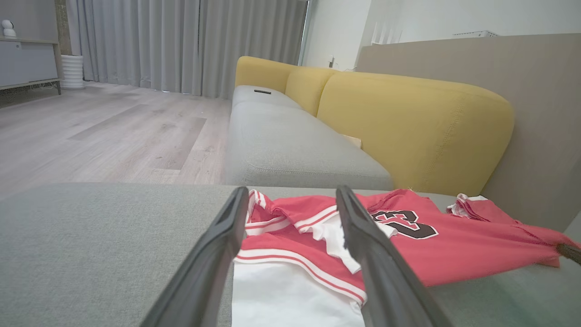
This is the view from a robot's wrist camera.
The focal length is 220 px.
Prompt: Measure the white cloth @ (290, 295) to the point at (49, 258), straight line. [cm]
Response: 26.5 cm

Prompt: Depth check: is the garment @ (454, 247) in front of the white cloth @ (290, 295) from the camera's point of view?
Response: no

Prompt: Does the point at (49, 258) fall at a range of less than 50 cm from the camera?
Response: yes

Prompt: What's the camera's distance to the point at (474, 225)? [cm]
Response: 30.7 cm

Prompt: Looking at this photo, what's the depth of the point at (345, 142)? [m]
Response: 0.988 m

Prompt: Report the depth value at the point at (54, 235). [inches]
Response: 10.1 in

